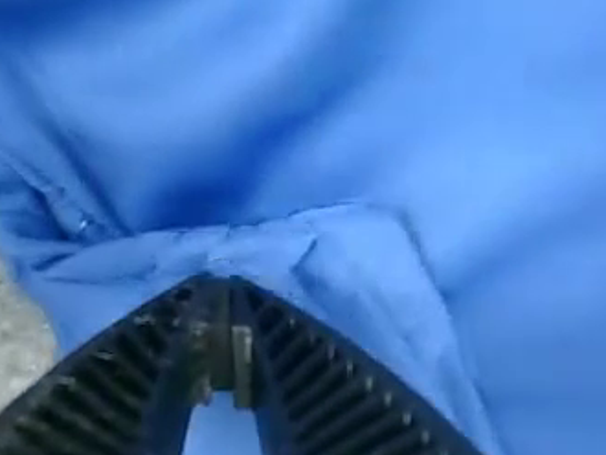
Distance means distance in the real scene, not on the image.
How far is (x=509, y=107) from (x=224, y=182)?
0.149 ft

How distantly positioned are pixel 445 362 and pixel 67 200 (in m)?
0.069

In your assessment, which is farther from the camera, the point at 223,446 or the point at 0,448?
the point at 223,446

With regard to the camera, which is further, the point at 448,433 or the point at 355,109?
the point at 355,109

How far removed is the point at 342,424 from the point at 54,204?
2.38 inches

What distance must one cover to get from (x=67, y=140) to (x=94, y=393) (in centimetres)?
4.4

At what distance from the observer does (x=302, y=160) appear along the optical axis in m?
0.132

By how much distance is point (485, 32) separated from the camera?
4.82 inches

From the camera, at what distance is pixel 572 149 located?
0.128m

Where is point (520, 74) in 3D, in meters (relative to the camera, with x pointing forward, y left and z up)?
(0.125, -0.032, 0.023)

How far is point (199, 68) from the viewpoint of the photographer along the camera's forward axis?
4.85 inches

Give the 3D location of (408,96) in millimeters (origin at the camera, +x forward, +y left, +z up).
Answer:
(127, -16, 20)

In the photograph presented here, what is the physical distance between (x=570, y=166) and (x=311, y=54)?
43 mm

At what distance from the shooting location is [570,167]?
12.9cm

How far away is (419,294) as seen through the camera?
13.8cm

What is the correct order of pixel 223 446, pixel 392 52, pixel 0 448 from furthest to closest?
pixel 223 446
pixel 392 52
pixel 0 448

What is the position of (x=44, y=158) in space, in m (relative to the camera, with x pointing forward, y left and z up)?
(0.129, 0.040, 0.011)

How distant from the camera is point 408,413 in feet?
0.334

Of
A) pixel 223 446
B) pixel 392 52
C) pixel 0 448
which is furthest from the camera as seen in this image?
pixel 223 446

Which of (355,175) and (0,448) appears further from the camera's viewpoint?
(355,175)

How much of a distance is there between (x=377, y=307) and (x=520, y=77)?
0.141 feet

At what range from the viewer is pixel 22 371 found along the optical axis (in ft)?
0.519

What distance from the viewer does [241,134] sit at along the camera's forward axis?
128 millimetres
